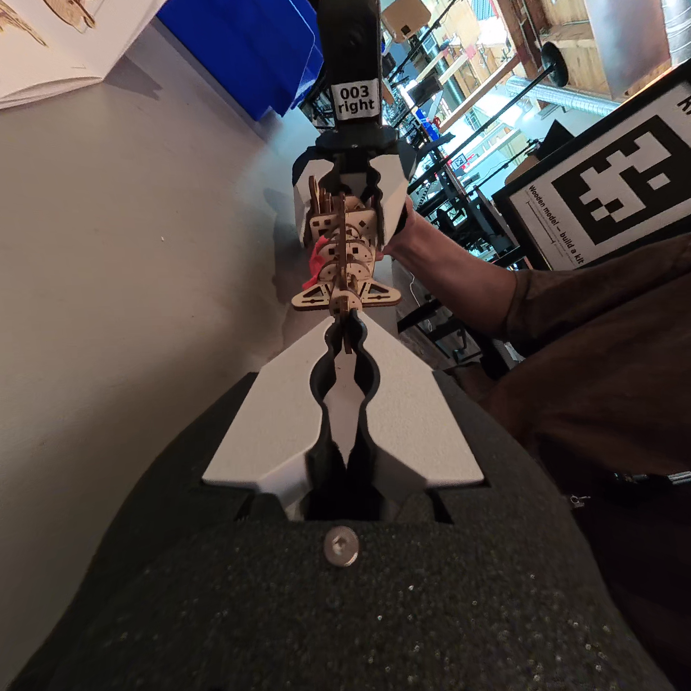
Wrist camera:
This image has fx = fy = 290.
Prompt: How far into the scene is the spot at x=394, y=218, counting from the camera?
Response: 7.6 inches

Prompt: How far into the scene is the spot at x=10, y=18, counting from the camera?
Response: 6.0 inches

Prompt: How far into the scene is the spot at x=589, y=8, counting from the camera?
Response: 108.7 inches

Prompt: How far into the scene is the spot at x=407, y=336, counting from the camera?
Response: 85.0 inches

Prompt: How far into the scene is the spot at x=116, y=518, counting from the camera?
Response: 2.3 inches

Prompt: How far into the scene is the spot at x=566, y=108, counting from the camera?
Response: 182.3 inches

